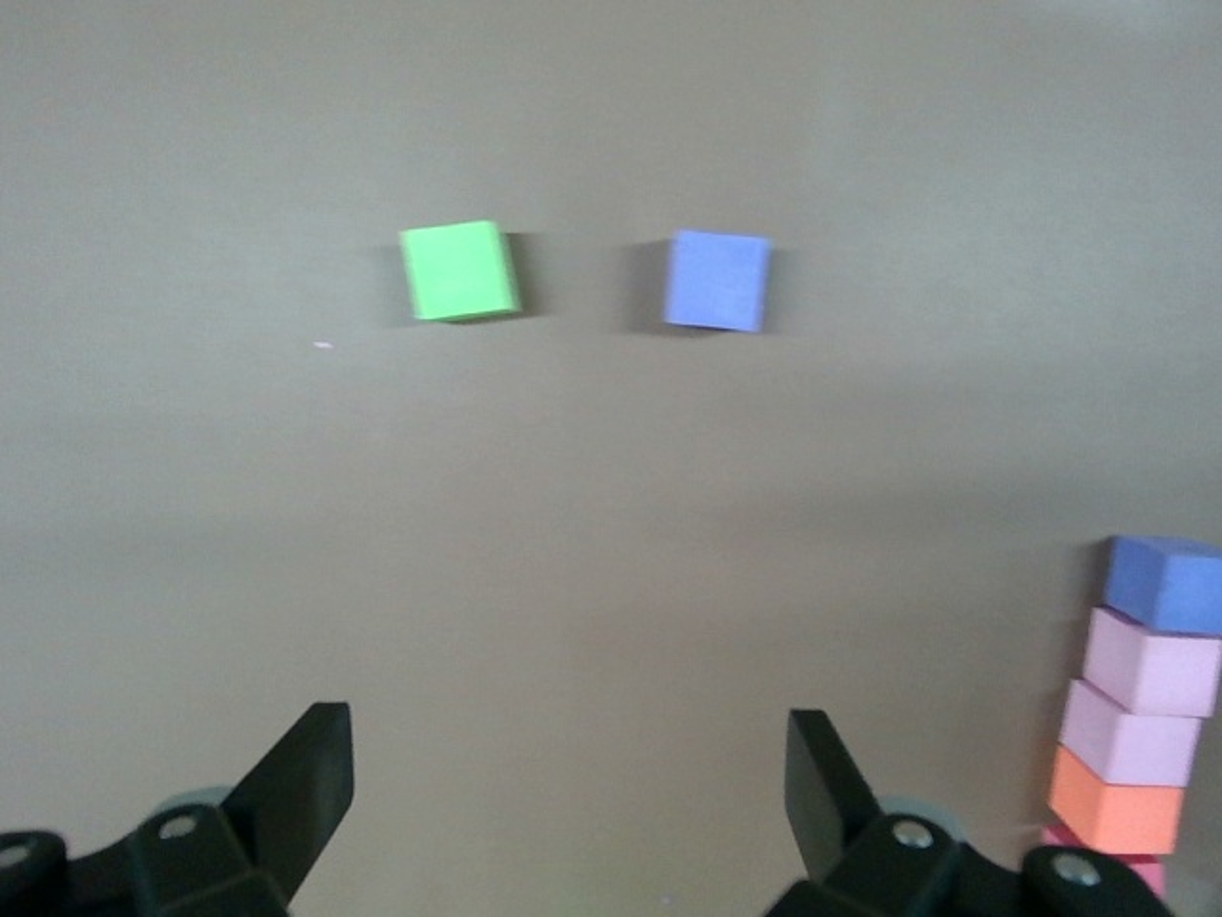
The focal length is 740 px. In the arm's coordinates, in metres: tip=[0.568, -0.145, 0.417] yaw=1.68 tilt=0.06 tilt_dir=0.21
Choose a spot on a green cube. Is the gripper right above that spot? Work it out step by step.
Green cube: at (461, 272)
Spot straight below the gripper: (600, 466)
Error right in the picture: about -0.089 m
Error up in the picture: about 0.145 m
Picture right, in the arm's axes = (cos(yaw), sin(yaw)) = (cos(1.68), sin(1.68)) = (-0.109, 0.994)
Picture up, in the arm's axes = (-sin(yaw), cos(yaw)) = (-0.994, -0.109)
Move = error right * picture right + error up * picture up = -0.089 * (-0.109, 0.994) + 0.145 * (-0.994, -0.109) = (-0.134, -0.104) m
Goal = tip + move = (0.568, -0.145) + (-0.134, -0.104) = (0.434, -0.249) m
Length of the move = sqrt((-0.134)^2 + (-0.104)^2) = 0.170 m
Lined up (within 0.02 m)? 0.170 >= 0.02, so no
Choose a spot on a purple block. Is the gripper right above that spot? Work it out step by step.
Purple block: at (718, 272)
Spot straight below the gripper: (600, 466)
Error right in the picture: about 0.085 m
Error up in the picture: about 0.141 m
Picture right, in the arm's axes = (cos(yaw), sin(yaw)) = (cos(1.68), sin(1.68)) = (-0.109, 0.994)
Picture up, in the arm's axes = (-sin(yaw), cos(yaw)) = (-0.994, -0.109)
Move = error right * picture right + error up * picture up = 0.085 * (-0.109, 0.994) + 0.141 * (-0.994, -0.109) = (-0.149, 0.069) m
Goal = tip + move = (0.568, -0.145) + (-0.149, 0.069) = (0.419, -0.076) m
Length of the move = sqrt((-0.149)^2 + 0.069^2) = 0.164 m
Lined up (within 0.02 m)? 0.164 >= 0.02, so no
